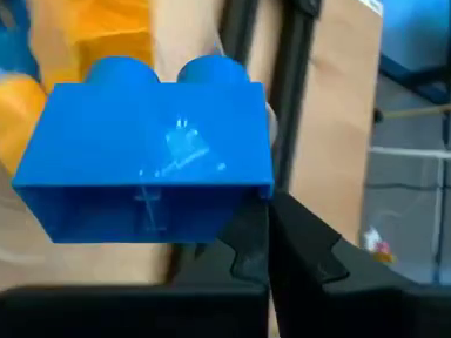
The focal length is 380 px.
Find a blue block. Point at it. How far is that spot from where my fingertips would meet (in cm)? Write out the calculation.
Where the fingertips would meet: at (268, 210), depth ≈ 10.9 cm
Blue block: at (147, 156), depth ≈ 9.8 cm
Ahead = object depth − fingertip depth = 9.8 − 10.9 = -1.1 cm
Right of the fingertips ≈ -3.2 cm
Down from the fingertips ≈ -1.5 cm
Straight-line distance = √(ahead² + right² + down²) = √((-1.1)² + (-3.2)² + (-1.5)²) = 3.7 cm
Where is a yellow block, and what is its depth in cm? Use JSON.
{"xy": [9, 101], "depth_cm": 14.2}
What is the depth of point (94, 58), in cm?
14.6
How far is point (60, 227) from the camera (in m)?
0.107
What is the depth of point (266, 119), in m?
0.109
